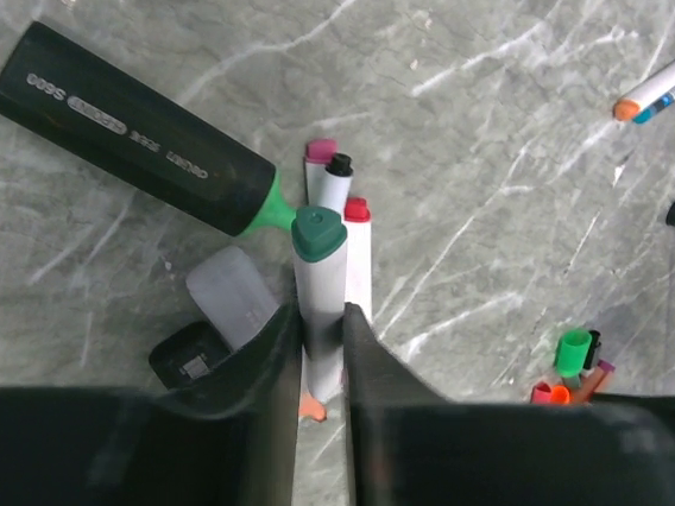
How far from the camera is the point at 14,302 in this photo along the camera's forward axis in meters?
0.136

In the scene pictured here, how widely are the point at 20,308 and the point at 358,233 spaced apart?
0.377 feet

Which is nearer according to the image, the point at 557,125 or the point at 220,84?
the point at 220,84

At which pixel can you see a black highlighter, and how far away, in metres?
(132, 130), 0.123 metres

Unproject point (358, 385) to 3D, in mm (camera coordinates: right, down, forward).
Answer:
(4, 24, 83)

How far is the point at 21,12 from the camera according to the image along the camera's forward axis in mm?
114

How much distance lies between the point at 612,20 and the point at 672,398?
0.264m

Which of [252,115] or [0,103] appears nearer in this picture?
[0,103]

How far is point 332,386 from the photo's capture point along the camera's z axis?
15.6cm

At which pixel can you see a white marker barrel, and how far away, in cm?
(319, 284), 11.7 cm

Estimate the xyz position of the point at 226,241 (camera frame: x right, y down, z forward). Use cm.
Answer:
(-3.9, -0.4, 16.6)

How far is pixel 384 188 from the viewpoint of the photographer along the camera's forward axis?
19.9cm

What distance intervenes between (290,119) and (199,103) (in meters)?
0.032

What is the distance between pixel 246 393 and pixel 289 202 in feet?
0.348

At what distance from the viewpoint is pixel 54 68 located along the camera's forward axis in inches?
4.37

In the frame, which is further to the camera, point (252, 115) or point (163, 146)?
point (252, 115)

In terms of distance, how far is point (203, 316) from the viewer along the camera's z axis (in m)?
0.171

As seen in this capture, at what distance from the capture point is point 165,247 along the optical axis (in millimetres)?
155

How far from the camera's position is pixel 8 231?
129 millimetres
